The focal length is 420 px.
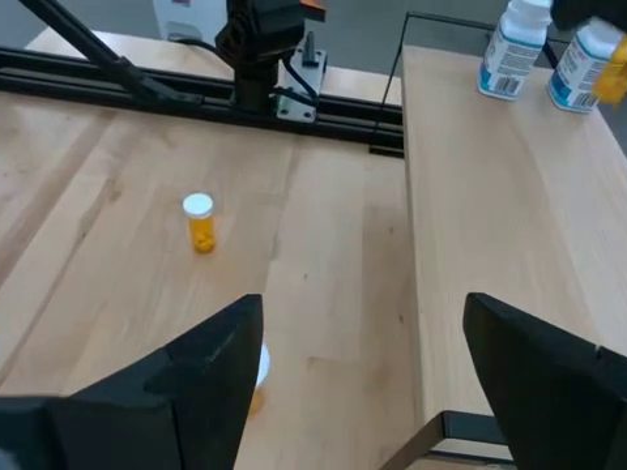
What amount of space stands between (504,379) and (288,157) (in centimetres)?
47.3

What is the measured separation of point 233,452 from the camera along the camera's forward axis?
83mm

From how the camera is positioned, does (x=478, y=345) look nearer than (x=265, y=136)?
Yes

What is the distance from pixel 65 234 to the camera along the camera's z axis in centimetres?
42.4

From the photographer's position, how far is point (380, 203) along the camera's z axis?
1.637ft

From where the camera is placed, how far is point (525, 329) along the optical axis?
81mm

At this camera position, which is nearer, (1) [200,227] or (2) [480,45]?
(1) [200,227]

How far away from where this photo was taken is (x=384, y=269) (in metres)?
0.438

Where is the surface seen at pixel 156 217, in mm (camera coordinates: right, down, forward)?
(-167, -19, 451)

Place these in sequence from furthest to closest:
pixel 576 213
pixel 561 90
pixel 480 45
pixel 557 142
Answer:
pixel 480 45, pixel 561 90, pixel 557 142, pixel 576 213

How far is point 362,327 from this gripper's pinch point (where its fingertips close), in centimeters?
29.4

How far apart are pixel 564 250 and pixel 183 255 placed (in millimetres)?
333

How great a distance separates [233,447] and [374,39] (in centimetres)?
281.7

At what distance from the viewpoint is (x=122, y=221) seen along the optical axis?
442mm

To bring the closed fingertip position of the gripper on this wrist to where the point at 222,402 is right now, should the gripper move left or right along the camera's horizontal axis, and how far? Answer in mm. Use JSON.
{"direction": "left", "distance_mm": 29}

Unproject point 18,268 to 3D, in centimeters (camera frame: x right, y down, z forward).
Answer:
(-27.5, 3.1, 39.6)

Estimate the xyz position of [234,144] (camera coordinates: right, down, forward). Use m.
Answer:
(-0.100, -0.116, 0.540)

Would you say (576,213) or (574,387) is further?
(576,213)

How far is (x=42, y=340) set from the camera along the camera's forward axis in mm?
354

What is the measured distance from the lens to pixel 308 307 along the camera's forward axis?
400 mm

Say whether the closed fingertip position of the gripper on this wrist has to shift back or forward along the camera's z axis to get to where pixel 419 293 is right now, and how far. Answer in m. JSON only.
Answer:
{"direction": "forward", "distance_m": 0.137}

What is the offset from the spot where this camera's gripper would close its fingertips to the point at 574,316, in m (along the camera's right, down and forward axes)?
(0.143, 0.030, 0.138)

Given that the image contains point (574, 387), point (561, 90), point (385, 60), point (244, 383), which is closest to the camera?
point (574, 387)

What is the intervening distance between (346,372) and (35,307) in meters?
0.278

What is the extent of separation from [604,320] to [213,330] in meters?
0.257

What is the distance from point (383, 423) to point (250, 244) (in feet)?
0.703

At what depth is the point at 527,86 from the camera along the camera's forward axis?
0.418 metres
